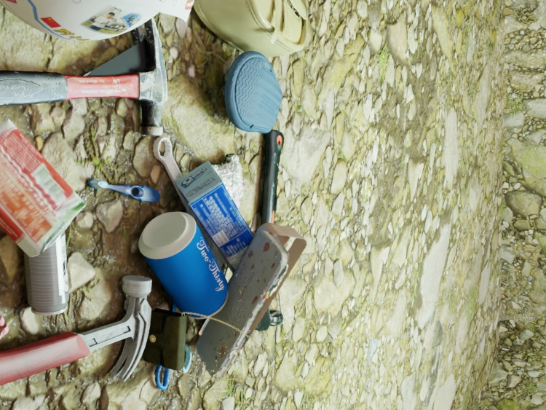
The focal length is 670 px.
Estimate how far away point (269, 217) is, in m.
1.088
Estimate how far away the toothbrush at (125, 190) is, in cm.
81.6
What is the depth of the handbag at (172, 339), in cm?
84.9
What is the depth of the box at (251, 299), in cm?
94.3
